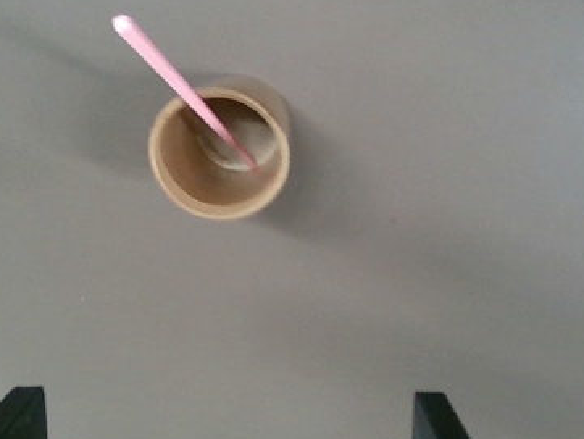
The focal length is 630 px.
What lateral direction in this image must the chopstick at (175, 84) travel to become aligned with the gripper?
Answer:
right
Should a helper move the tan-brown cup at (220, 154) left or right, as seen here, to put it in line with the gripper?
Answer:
right
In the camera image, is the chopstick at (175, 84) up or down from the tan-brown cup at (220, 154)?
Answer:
up
